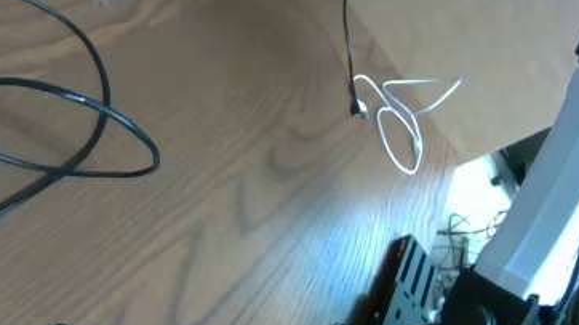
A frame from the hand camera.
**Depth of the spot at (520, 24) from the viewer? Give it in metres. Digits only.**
0.884

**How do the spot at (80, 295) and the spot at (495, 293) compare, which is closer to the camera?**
spot at (80, 295)

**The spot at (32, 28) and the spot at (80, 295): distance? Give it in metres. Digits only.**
0.228

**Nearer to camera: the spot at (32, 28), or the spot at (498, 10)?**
spot at (32, 28)

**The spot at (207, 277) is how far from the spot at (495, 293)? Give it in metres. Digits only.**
0.235

